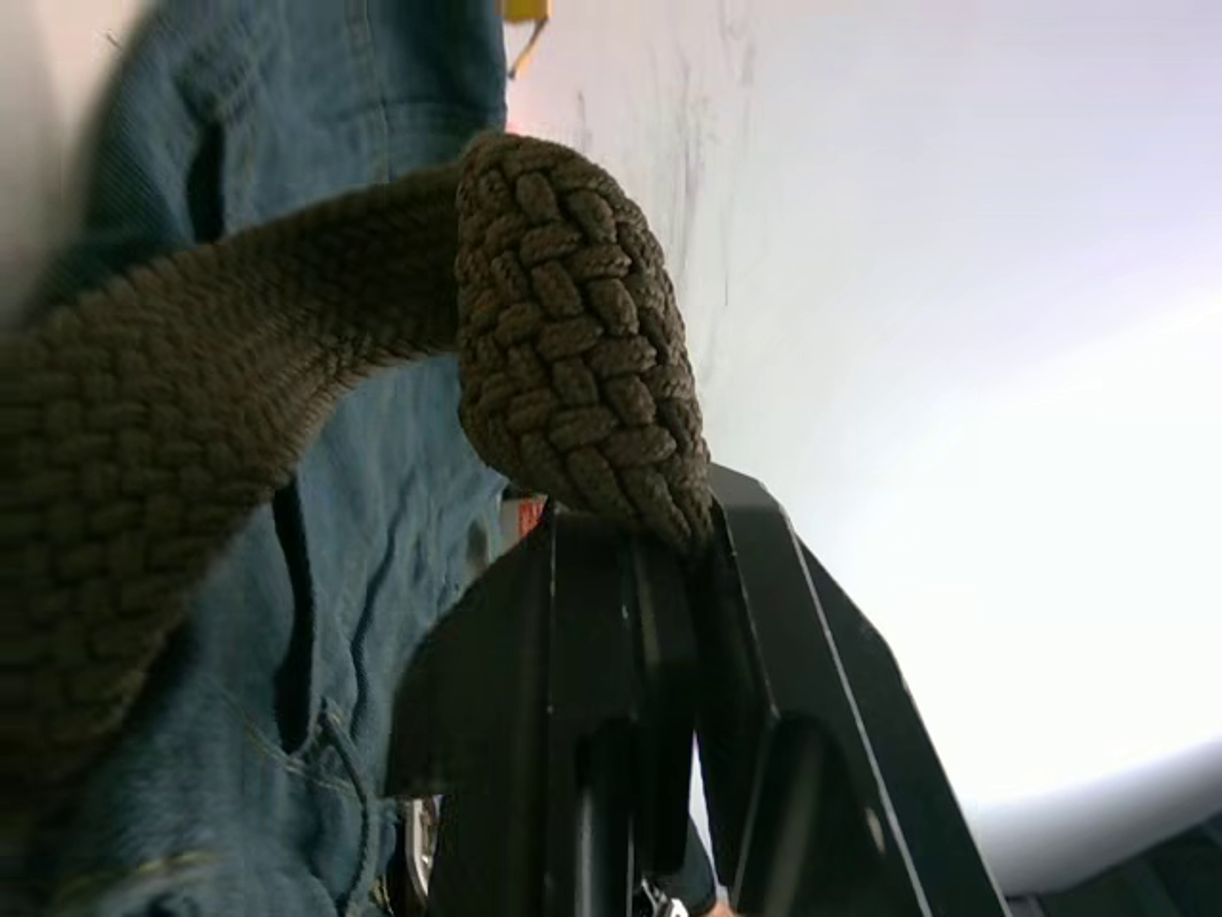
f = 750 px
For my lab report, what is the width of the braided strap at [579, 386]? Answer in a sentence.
Measured across, the braided strap at [579, 386] comes to 0.025m.
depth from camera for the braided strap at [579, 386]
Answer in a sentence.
The distance from the camera to the braided strap at [579, 386] comes out to 0.075m.
